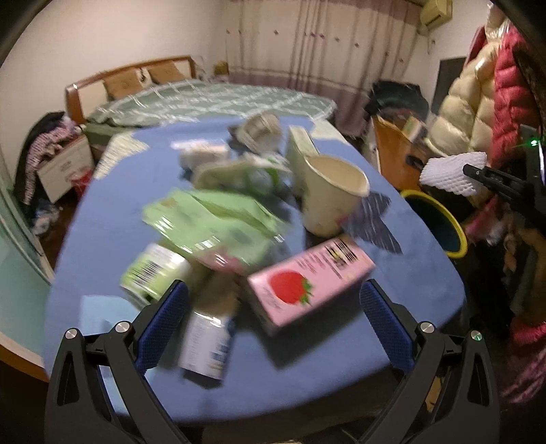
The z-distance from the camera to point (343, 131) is 9.0 feet.
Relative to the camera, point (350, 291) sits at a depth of 0.7 feet.
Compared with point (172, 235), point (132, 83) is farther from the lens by 4.4 feet.
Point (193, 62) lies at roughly 7.4 feet from the camera.
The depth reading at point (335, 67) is 7.3 feet.
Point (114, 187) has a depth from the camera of 1.0 feet.
